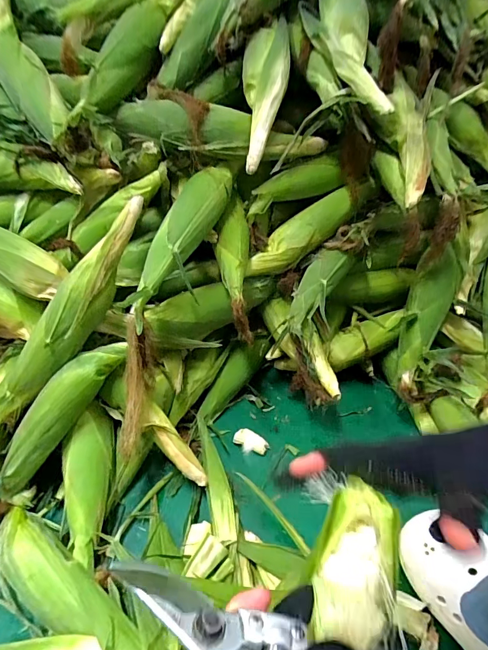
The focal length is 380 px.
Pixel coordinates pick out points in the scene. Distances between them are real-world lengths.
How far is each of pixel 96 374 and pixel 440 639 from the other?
53.0cm

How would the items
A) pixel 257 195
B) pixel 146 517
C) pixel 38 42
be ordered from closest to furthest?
pixel 146 517
pixel 257 195
pixel 38 42

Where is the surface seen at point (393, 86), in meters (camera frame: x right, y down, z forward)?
(0.219, -0.351, 0.564)

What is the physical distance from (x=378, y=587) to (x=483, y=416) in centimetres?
52.4

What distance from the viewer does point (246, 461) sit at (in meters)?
0.614

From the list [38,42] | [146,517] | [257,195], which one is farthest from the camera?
[38,42]

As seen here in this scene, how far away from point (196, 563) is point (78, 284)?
373 mm

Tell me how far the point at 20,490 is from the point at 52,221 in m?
0.425

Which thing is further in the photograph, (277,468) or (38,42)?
(38,42)

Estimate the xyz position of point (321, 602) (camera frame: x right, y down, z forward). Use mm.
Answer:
(39, 142, 196)

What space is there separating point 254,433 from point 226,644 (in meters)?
0.462

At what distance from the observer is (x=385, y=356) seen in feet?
2.419

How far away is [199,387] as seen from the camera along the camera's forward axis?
657 millimetres

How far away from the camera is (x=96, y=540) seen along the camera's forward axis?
0.495 m

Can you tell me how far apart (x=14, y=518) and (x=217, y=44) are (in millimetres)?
744

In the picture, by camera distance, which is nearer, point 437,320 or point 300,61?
point 300,61

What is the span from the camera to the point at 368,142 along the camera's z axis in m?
0.572

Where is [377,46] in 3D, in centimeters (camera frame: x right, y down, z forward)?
(19.4, -40.4, 55.6)

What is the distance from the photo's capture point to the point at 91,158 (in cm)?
60.1

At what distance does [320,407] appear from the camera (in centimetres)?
70.4

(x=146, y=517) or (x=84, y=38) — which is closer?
(x=146, y=517)

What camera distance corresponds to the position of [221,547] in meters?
0.471

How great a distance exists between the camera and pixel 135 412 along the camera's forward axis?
20.45 inches
